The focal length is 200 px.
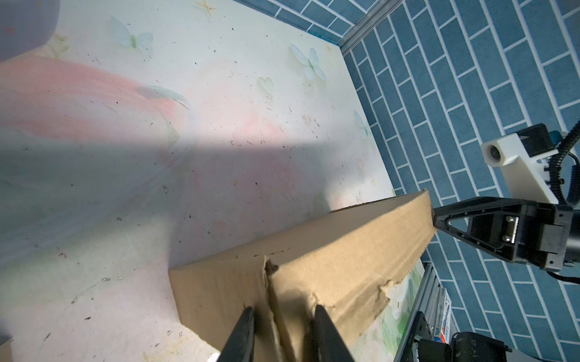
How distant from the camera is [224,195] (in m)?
0.261

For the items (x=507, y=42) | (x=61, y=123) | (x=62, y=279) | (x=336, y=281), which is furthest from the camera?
(x=507, y=42)

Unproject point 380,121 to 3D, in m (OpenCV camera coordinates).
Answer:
(0.331, -0.237, 0.679)

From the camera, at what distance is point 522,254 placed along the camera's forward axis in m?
0.224

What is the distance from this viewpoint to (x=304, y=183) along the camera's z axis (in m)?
0.365

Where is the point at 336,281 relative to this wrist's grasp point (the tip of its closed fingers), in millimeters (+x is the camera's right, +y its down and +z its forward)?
(30, -9, 13)

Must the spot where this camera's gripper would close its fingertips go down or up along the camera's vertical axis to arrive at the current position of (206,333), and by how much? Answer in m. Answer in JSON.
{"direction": "down", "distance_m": 0.042}

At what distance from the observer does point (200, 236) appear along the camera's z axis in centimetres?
23.0

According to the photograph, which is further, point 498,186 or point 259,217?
point 498,186

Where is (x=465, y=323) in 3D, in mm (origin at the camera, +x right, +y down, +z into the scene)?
(600, 381, 659)

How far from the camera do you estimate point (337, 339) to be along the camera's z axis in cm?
7.2

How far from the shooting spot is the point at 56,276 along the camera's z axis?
6.10 inches

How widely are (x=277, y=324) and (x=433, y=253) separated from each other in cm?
78.5

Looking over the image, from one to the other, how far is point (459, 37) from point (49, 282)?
835 mm

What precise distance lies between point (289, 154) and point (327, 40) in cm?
48.7

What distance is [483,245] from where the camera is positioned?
240 millimetres

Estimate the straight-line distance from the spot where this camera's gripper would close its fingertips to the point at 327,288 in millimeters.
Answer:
26

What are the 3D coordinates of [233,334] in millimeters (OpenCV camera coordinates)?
(-18, 48, 76)

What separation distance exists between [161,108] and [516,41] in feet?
2.393

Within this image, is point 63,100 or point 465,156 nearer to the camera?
point 63,100

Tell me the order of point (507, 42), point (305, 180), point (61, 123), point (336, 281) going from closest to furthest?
point (336, 281) < point (61, 123) < point (305, 180) < point (507, 42)

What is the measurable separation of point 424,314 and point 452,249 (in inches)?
8.85

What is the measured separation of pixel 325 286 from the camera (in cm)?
10.1

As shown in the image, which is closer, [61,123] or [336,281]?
[336,281]

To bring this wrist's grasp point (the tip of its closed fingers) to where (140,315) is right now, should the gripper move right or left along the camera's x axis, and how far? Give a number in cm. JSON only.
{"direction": "left", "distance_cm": 12.5}

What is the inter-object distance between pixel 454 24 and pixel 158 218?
2.506 feet

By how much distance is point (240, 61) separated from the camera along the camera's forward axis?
1.113 feet
